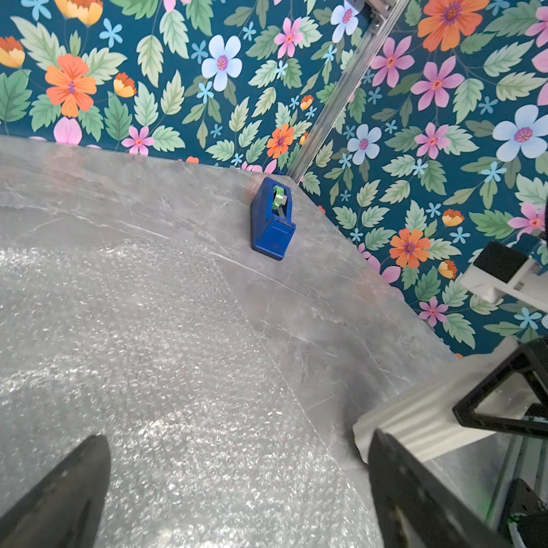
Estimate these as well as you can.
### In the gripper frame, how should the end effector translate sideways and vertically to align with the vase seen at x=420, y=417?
right 15.8 cm, down 14.7 cm

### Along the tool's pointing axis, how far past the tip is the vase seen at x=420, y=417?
around 13.3 cm

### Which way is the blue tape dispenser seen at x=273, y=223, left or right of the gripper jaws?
right

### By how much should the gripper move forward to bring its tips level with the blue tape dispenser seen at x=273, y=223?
around 42.7 cm

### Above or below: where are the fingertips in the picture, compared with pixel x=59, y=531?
above

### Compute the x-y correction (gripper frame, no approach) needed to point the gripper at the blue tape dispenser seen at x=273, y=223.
right 4.2 cm, down 6.9 cm

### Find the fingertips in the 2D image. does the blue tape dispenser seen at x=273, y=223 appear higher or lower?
higher

